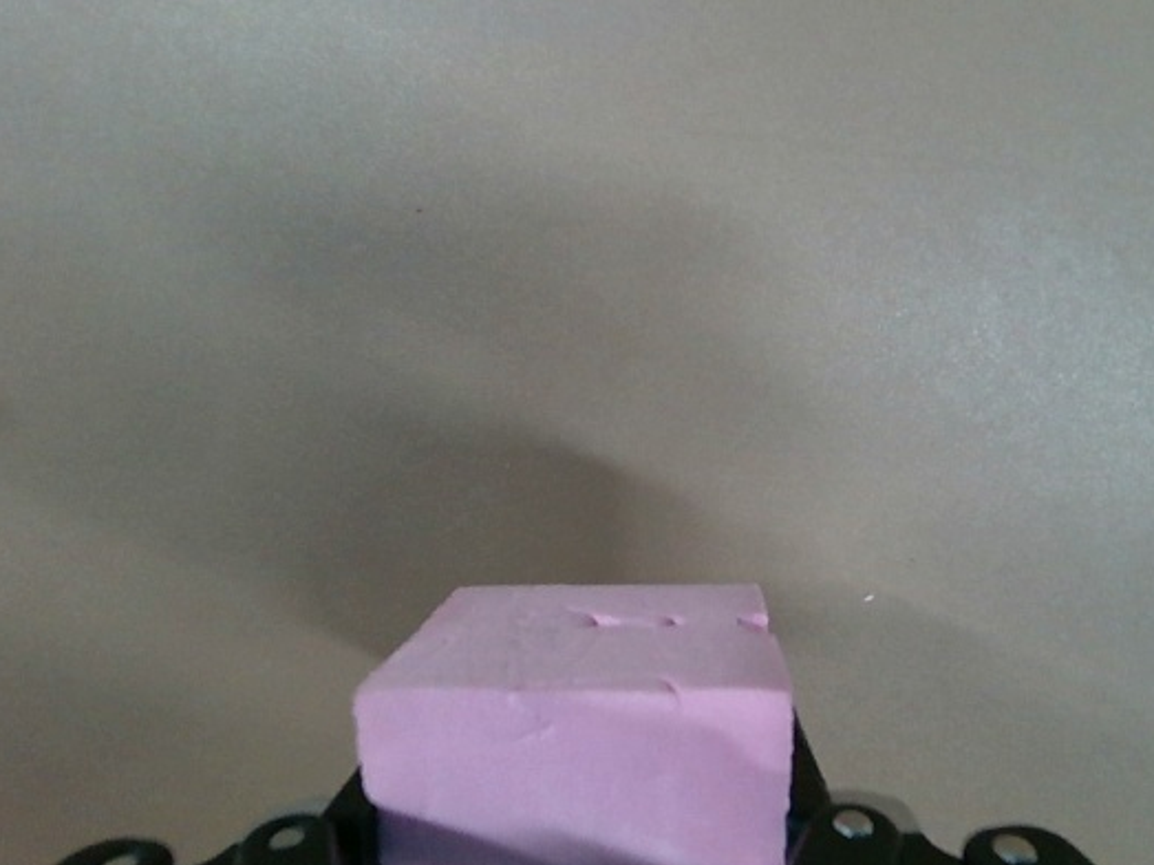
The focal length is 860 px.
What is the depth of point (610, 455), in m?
0.231
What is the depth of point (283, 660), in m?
0.251
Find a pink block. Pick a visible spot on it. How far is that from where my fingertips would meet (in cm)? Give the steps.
Where the fingertips would meet: pixel (597, 735), depth ~ 16.4 cm
Pink block: pixel (577, 746), depth ~ 12.0 cm
Ahead = object depth - fingertip depth = 12.0 - 16.4 = -4.4 cm
Right of the fingertips ~ 0.0 cm
Down from the fingertips ~ -1.4 cm
Distance = sqrt(ahead**2 + right**2 + down**2) = sqrt((-4.4)**2 + 0.0**2 + (-1.4)**2) = 4.6 cm
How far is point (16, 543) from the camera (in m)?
0.254
